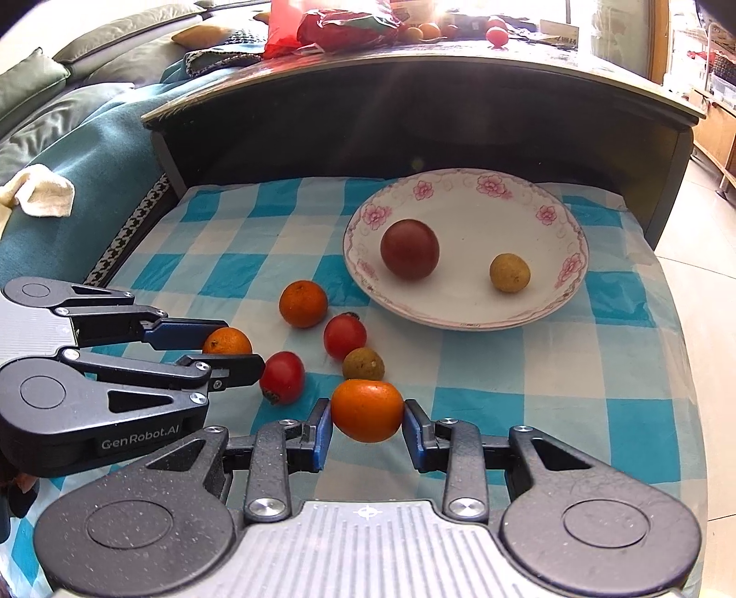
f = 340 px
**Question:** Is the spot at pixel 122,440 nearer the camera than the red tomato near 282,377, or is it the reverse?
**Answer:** The spot at pixel 122,440.

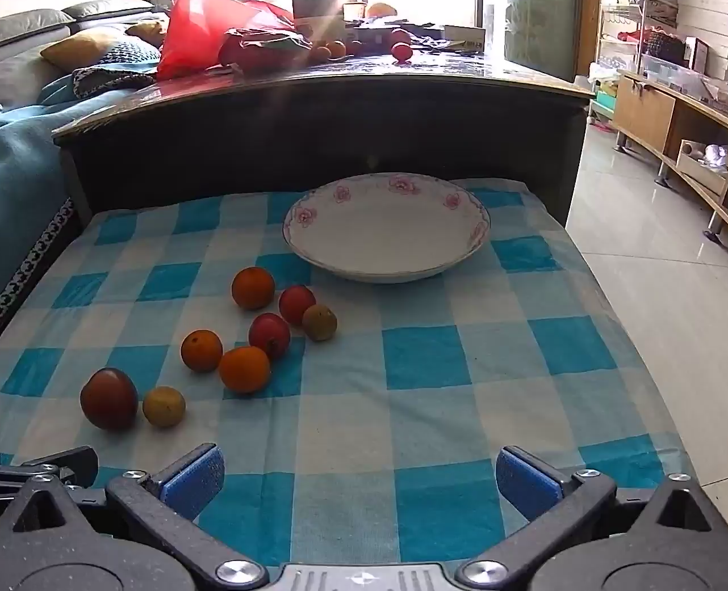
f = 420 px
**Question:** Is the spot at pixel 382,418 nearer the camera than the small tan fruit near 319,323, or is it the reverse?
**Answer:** The spot at pixel 382,418.

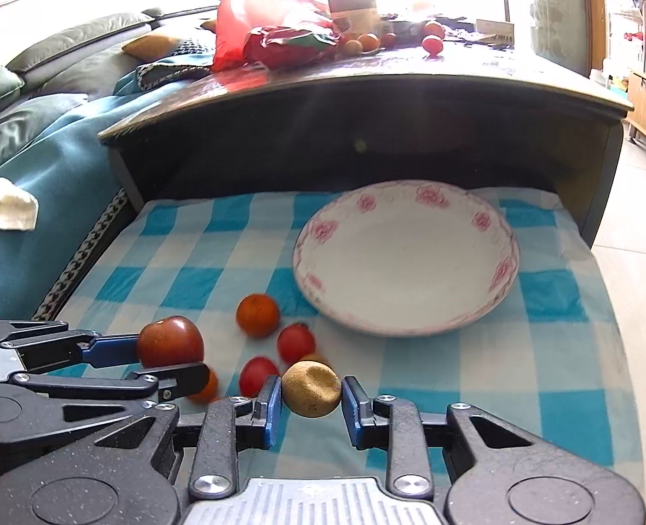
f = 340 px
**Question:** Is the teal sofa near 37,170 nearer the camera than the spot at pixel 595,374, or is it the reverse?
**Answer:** The spot at pixel 595,374.

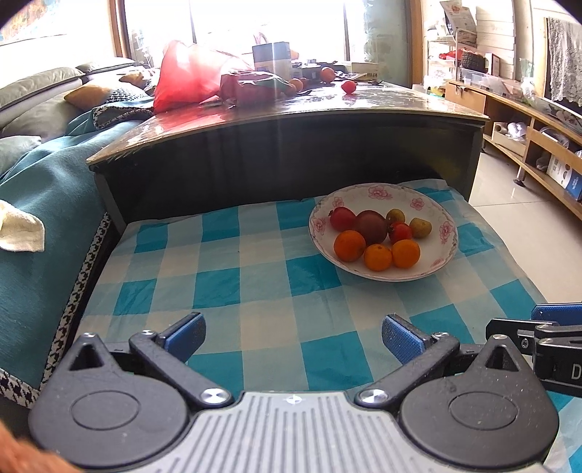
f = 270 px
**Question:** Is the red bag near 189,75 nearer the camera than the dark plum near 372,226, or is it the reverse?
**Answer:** The dark plum.

